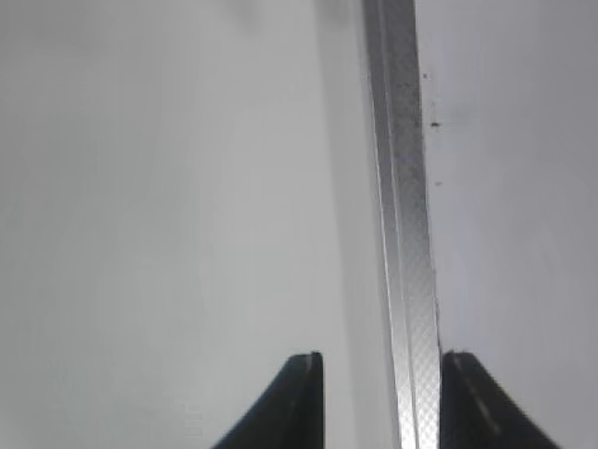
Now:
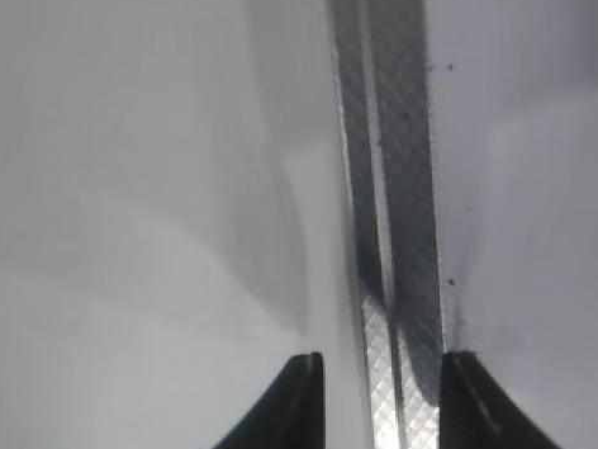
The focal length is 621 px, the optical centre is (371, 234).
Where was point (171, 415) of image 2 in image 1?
[248, 192]
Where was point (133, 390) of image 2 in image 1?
[225, 173]
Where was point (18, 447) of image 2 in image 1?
[147, 215]
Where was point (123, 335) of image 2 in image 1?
[220, 134]
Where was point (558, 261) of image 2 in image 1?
[494, 80]
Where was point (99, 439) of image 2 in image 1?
[201, 209]
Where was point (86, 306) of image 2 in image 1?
[198, 113]
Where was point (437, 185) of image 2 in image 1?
[419, 29]
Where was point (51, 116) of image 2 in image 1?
out of view
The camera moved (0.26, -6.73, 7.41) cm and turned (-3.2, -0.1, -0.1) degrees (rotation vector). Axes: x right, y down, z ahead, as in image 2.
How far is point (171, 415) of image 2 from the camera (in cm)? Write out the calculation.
In image 1: (248, 192)
Lens distortion: small
Without the rotation = (248, 192) rotated by (3.2, 0.1, 0.1) degrees = (249, 157)
Shift in y = 157 - 415 = -258 px
Pixels from centre = 157 - 234 = -77 px
Depth = (focal length * move down - pixels from centre * move ahead) / shift = (621 * (-6.73) - (-77) * 7.41) / (-258) = (-4179.33 - (-570.57)) / (-258) = -3608.76 / (-258) = 14.0 cm
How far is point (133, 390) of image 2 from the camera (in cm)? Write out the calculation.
In image 1: (225, 173)
Lens distortion: small
Without the rotation = (225, 173) rotated by (3.2, 0.1, 0.1) degrees = (225, 138)
Shift in y = 138 - 390 = -252 px
Pixels from centre = 138 - 234 = -96 px
Depth = (focal length * move down - pixels from centre * move ahead) / shift = (621 * (-6.73) - (-96) * 7.41) / (-252) = (-4179.33 - (-711.36)) / (-252) = -3467.97 / (-252) = 13.8 cm
